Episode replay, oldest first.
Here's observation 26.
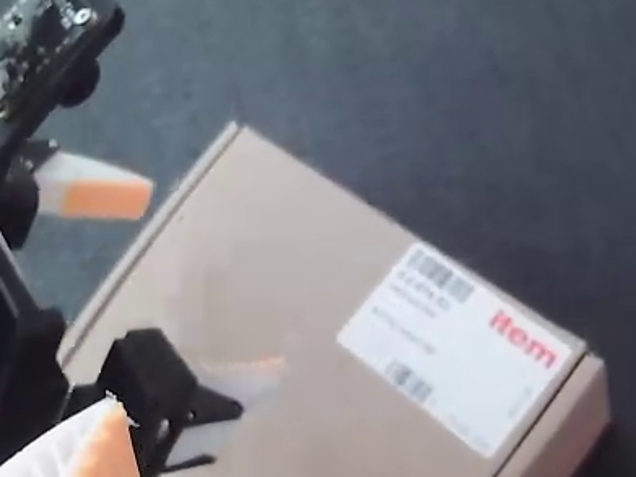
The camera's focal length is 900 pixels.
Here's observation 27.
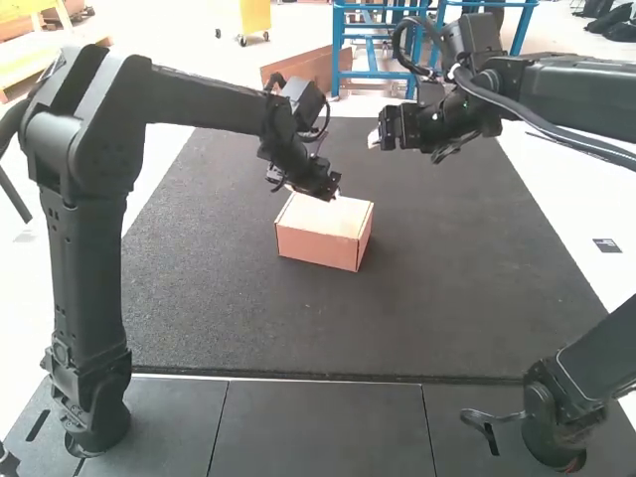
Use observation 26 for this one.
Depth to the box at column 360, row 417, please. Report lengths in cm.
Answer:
28.8 cm
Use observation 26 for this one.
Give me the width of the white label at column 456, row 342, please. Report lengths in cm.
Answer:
4.5 cm
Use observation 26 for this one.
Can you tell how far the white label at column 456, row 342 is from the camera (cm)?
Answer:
29.2 cm
